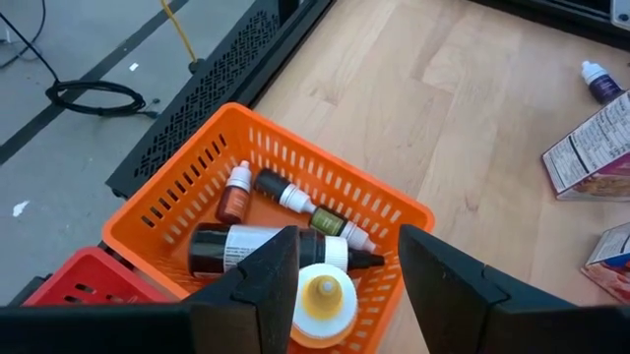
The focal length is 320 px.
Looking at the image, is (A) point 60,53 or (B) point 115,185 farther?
(A) point 60,53

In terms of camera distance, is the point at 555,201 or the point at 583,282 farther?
the point at 555,201

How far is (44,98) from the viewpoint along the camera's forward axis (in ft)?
4.175

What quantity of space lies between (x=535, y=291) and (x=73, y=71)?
5.719ft

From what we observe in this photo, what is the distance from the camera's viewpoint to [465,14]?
0.360 m

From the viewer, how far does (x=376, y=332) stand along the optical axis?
0.153 meters

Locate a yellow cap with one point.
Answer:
[325, 297]

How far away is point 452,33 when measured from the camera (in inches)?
13.48

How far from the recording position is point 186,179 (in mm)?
205

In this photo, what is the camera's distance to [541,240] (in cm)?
23.9

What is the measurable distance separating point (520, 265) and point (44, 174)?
1.442 meters

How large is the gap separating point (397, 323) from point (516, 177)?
0.520 ft

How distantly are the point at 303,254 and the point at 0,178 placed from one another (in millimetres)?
1444

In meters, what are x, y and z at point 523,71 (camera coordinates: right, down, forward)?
(0.210, -0.112, 0.323)

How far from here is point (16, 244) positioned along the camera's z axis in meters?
1.018

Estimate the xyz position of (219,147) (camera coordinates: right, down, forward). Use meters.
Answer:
(-0.067, -0.022, 0.216)

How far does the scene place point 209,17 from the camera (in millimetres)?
1530

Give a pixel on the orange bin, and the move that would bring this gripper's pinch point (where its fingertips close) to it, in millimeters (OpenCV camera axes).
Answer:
(188, 198), offset (-95, -7, 100)

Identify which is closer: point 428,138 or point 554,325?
point 554,325
